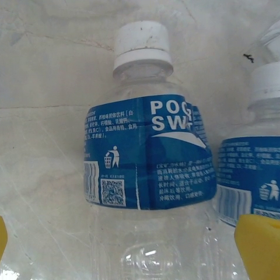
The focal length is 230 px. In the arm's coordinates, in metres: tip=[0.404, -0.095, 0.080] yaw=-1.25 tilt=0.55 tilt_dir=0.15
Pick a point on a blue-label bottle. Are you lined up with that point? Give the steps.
Blue-label bottle: at (145, 151)
Where the gripper would land: (110, 202)
Offset right in the picture ≈ 0.009 m
Offset up in the picture ≈ 0.031 m
Picture right, in the arm's axes = (cos(yaw), sin(yaw)) = (cos(-1.25), sin(-1.25)) = (0.315, -0.949)
Picture up, in the arm's axes = (-sin(yaw), cos(yaw)) = (0.949, 0.315)
Move = offset right × picture right + offset up × picture up = 0.009 × (0.315, -0.949) + 0.031 × (0.949, 0.315) = (0.032, 0.001) m
New position = tip + move = (0.404, -0.095) + (0.032, 0.001) = (0.436, -0.094) m
Distance to move = √(0.032² + 0.001²) = 0.032 m
Lined up (within 0.02 m)? 0.032 ≥ 0.02, so no
